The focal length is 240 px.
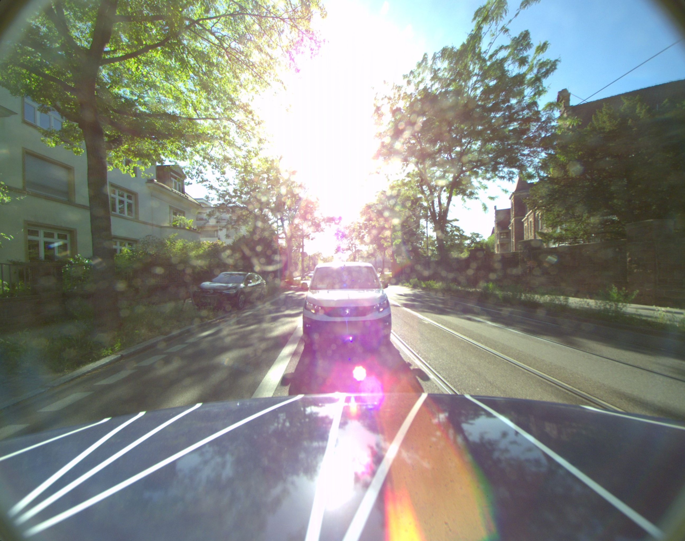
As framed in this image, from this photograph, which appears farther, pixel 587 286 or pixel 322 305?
pixel 587 286

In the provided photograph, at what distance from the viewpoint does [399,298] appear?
13.9 m

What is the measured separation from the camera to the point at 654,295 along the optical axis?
771 centimetres

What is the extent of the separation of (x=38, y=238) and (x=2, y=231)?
1.30 meters

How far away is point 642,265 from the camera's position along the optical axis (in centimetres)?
800

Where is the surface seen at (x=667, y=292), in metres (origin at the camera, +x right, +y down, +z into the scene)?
(10.05, 0.58, 7.47)

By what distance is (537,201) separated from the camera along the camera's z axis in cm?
1546

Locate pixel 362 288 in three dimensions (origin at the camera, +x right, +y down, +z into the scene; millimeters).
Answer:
(490, 402, 6315)

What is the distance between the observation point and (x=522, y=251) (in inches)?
515

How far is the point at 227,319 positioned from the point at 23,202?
10636 mm

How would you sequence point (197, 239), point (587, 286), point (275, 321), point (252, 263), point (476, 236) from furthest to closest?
point (476, 236)
point (252, 263)
point (197, 239)
point (587, 286)
point (275, 321)

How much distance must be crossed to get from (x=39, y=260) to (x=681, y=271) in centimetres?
2426

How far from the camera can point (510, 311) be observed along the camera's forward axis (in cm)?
914

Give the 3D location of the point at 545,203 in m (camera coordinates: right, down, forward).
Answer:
(12.43, -4.29, 14.81)

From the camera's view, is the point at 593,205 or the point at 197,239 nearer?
the point at 593,205

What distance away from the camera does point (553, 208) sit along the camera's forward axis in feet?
47.3

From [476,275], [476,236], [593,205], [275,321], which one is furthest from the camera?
[476,236]

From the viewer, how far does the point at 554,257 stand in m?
11.3

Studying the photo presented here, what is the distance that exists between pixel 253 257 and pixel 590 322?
88.1 feet

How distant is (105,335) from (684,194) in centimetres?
2257

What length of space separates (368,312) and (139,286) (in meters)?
10.9

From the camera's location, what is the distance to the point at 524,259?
12962mm

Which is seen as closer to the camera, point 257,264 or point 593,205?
point 593,205
